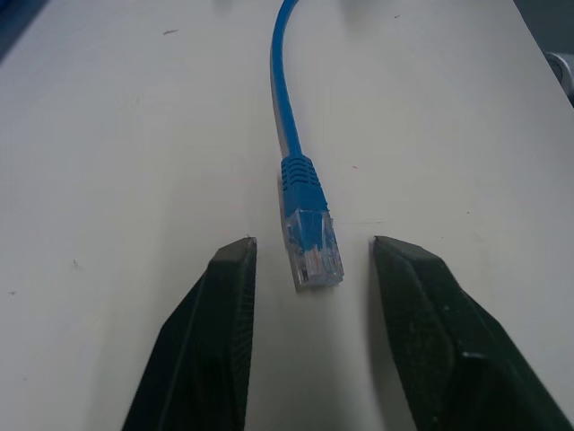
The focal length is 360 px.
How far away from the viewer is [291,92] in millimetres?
134

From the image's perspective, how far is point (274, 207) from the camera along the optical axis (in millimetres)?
111

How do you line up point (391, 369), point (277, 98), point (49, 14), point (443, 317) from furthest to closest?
point (49, 14) → point (277, 98) → point (391, 369) → point (443, 317)

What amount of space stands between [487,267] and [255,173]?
0.249 ft

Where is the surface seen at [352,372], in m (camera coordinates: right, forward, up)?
(0.016, 0.087, -0.038)

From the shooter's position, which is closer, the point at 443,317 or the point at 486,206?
the point at 443,317

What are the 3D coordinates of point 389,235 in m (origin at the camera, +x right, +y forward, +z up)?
(0.030, 0.105, -0.006)

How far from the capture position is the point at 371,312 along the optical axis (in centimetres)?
9.4

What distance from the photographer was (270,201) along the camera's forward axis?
0.367 ft

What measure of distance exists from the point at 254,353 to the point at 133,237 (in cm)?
5.2

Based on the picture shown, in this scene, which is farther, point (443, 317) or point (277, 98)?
point (277, 98)

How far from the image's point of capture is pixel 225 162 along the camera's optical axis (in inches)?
4.70

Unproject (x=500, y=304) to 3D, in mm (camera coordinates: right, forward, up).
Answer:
(58, 95, -24)

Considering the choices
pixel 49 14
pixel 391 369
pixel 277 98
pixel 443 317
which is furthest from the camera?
pixel 49 14

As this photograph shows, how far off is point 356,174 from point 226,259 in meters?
0.055

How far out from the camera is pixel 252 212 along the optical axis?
110mm

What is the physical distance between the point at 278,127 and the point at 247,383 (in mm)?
83

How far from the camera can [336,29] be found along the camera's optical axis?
0.505ft

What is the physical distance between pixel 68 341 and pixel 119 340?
0.046 feet

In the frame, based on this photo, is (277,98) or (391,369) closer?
(391,369)

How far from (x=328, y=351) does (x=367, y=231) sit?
0.121 ft

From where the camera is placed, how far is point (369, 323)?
0.304ft

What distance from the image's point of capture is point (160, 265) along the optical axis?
0.104 meters
